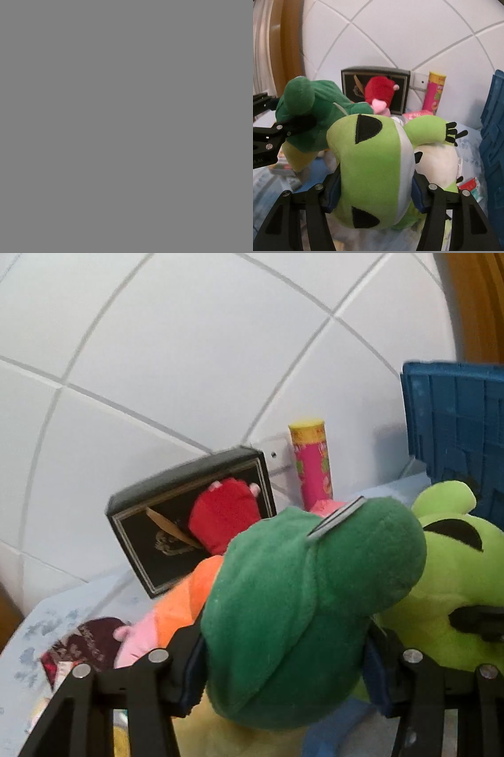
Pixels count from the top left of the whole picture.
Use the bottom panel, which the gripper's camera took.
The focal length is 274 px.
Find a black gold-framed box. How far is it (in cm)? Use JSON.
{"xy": [159, 540], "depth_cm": 41.0}
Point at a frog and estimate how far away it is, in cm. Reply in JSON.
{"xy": [475, 579], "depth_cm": 11.2}
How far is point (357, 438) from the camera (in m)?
0.621
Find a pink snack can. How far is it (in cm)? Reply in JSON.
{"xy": [315, 464], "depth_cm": 49.2}
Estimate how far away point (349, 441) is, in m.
0.619
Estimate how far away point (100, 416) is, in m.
0.418
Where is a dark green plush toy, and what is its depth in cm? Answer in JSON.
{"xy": [306, 588], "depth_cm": 8.3}
